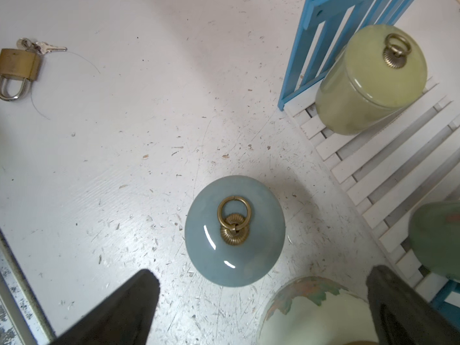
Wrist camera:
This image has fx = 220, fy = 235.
Width-wise, the small grey-blue canister at 235,234 comes in at 7.9 centimeters.
Along the camera's viewing axis, the small grey-blue canister at 235,234 is 15.9 centimeters out.
The range from the camera to the yellow-green canister at 370,79 is 18.9 centimeters.
